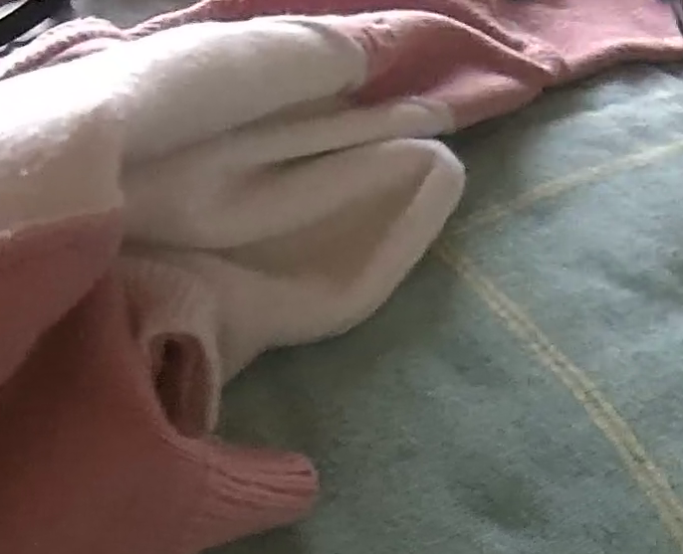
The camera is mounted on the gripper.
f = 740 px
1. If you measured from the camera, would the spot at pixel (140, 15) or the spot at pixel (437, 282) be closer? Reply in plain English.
Should be the spot at pixel (437, 282).
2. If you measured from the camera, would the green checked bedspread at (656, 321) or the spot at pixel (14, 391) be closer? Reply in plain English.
Should be the spot at pixel (14, 391).
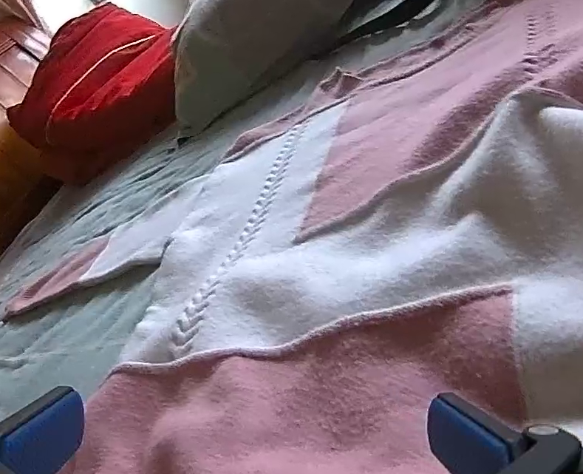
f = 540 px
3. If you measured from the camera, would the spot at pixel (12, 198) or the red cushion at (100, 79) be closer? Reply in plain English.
Should be the red cushion at (100, 79).
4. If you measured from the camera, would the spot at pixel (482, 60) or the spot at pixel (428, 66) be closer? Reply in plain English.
Should be the spot at pixel (482, 60).
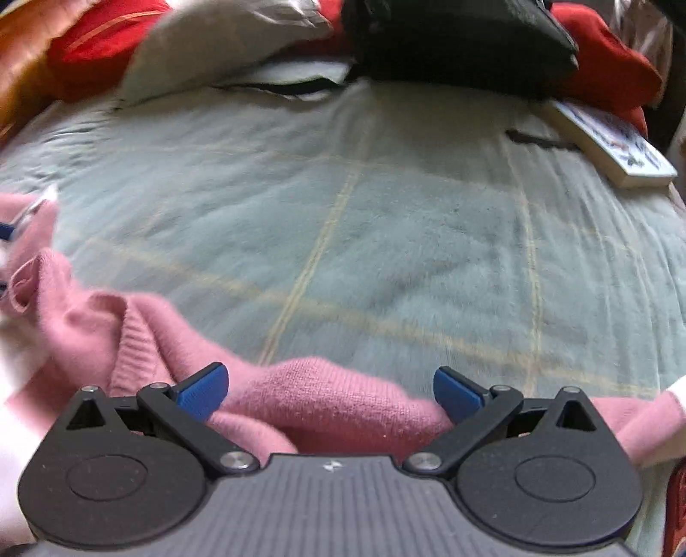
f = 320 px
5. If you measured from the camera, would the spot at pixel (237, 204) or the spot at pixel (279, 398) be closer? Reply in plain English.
Should be the spot at pixel (279, 398).
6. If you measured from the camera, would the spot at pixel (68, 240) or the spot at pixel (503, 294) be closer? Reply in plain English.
Should be the spot at pixel (503, 294).
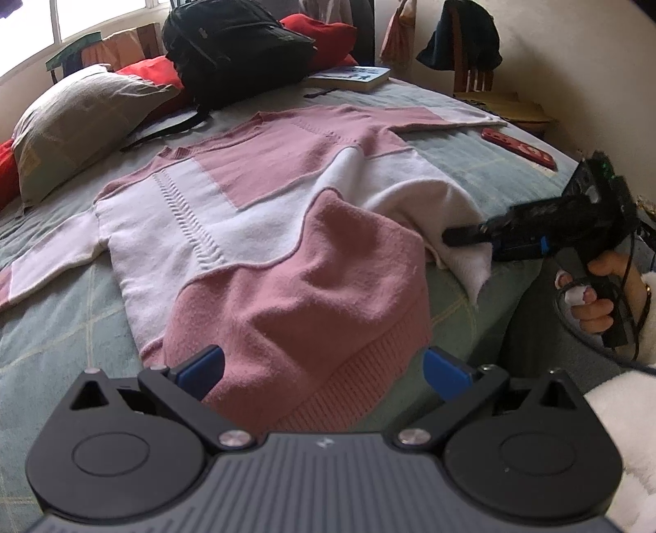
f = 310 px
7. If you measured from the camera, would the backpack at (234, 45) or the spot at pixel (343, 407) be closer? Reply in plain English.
Should be the spot at pixel (343, 407).
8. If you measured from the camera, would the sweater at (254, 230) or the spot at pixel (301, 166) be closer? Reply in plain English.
Should be the sweater at (254, 230).
